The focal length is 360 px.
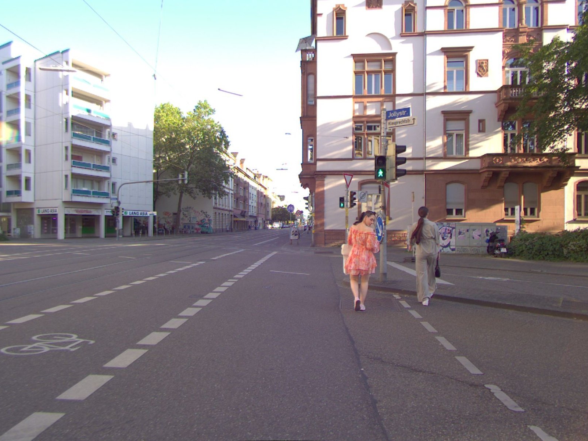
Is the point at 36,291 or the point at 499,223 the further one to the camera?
the point at 499,223

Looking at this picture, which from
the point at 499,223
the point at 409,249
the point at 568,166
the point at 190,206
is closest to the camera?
the point at 409,249

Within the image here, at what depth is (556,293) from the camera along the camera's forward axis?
25.9ft

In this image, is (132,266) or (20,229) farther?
(20,229)

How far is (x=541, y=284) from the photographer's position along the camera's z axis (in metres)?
9.10

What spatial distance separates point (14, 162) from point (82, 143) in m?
7.58

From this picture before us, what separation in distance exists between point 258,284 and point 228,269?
8.73 ft

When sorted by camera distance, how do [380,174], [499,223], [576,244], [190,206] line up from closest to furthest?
1. [380,174]
2. [576,244]
3. [499,223]
4. [190,206]

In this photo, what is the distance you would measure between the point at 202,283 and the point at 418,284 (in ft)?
15.3

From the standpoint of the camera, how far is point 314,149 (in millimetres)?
25995

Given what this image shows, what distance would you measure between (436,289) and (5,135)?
46.9 meters

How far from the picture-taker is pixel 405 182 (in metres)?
24.1

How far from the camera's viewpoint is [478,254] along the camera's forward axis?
17510 mm

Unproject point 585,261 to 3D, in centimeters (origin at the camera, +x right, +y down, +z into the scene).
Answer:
(1158, 159, 1475)

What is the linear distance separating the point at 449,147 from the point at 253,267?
18335 millimetres

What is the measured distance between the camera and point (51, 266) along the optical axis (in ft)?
38.2

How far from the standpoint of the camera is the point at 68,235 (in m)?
38.6

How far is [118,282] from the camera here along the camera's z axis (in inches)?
325

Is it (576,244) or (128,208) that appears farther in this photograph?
(128,208)

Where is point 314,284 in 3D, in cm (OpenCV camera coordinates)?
(46, 141, 831)

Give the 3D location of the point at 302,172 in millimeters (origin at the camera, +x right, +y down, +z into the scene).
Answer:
(598, -3256, 25914)

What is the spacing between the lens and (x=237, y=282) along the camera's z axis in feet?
27.6

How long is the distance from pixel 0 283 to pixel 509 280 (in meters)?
12.8
